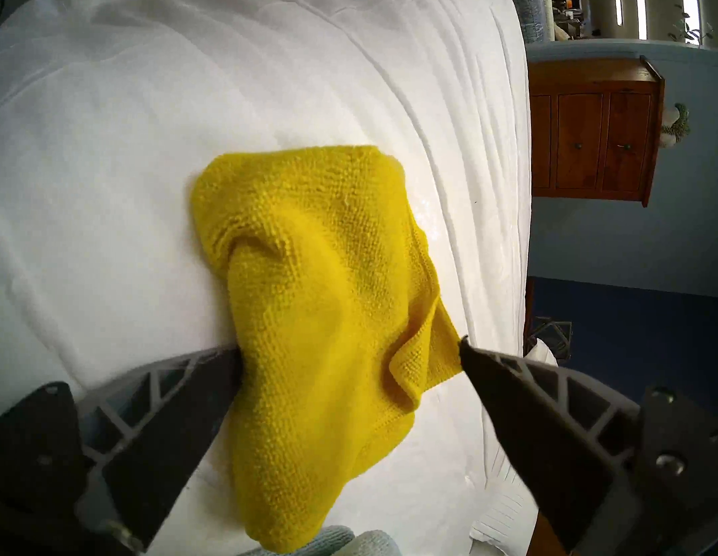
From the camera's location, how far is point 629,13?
3706mm

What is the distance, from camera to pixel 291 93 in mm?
145

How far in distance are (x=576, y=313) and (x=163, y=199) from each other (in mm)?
2662

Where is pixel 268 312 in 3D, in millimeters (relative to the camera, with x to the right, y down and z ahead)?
(-29, 11, 104)

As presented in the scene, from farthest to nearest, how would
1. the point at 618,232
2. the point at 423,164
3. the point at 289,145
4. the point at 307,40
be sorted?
the point at 618,232
the point at 423,164
the point at 307,40
the point at 289,145

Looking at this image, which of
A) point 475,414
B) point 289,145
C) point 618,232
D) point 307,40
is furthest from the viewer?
point 618,232

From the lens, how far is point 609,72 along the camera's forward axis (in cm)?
119.7

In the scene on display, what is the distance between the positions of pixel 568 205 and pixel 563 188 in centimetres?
53.7

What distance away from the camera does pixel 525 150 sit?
65.5 centimetres

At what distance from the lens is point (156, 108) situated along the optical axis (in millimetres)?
103

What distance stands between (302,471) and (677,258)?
2793 millimetres

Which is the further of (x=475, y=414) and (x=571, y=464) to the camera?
(x=475, y=414)

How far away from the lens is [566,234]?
84.39 inches

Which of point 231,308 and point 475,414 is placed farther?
point 475,414

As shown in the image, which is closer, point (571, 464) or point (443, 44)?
point (571, 464)

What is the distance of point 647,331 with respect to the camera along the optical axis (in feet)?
6.32

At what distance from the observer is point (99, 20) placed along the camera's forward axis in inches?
6.17

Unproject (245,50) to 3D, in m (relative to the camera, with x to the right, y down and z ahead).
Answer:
(-0.054, -0.108, 0.138)

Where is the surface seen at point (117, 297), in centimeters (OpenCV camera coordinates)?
(-6.9, 0.6, 8.6)

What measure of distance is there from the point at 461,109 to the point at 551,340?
1908 millimetres

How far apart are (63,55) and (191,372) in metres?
0.14

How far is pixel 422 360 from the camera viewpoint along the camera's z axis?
159mm

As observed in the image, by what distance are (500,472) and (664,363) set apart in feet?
5.44
